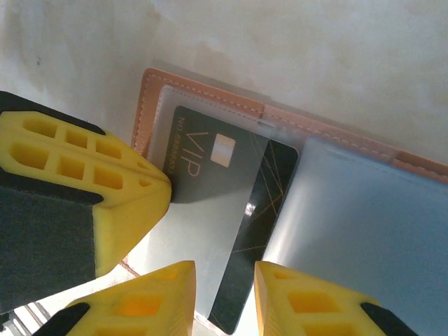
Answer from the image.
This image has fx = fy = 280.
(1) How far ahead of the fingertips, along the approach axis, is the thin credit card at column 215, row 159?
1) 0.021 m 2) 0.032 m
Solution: 2) 0.032 m
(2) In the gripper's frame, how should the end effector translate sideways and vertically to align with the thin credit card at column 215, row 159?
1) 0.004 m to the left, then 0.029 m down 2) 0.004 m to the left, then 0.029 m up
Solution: 2) 0.004 m to the left, then 0.029 m up
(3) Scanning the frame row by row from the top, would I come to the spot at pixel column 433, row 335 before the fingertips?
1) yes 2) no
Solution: 2) no
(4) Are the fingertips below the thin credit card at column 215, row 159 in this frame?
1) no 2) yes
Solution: 2) yes
